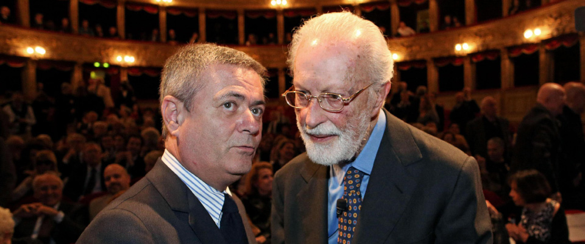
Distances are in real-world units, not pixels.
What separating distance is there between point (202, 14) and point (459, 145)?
17.4 m

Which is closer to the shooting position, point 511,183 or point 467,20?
point 511,183

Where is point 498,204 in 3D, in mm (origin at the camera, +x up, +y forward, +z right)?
(-769, 3947, 1914)

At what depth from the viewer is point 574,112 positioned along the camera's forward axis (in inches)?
195

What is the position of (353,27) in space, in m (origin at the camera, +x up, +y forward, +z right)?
(0.35, 1.58, 0.23)

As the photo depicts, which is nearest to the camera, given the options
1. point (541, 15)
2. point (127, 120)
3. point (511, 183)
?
point (511, 183)

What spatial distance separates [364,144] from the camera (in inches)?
67.2

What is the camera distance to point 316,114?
5.08 ft

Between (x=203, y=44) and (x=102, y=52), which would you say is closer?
(x=203, y=44)

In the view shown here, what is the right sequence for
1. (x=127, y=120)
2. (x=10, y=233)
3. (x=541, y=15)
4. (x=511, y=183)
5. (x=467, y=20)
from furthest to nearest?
(x=467, y=20) → (x=541, y=15) → (x=127, y=120) → (x=511, y=183) → (x=10, y=233)

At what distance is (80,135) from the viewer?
6562 millimetres

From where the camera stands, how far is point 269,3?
2039cm

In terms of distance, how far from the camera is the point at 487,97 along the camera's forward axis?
6340 millimetres

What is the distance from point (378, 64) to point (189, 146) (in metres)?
0.76

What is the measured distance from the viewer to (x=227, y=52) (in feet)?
4.64

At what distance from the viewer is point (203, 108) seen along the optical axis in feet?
4.44

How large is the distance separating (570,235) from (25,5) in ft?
58.1

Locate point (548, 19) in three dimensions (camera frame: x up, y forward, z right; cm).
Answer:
(317, 1316, 795)

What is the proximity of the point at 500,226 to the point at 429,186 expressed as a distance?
5.89 ft

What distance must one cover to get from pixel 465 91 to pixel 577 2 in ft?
18.2

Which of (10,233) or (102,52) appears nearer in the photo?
(10,233)

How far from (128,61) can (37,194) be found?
15.2 meters

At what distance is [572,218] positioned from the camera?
3.64 m
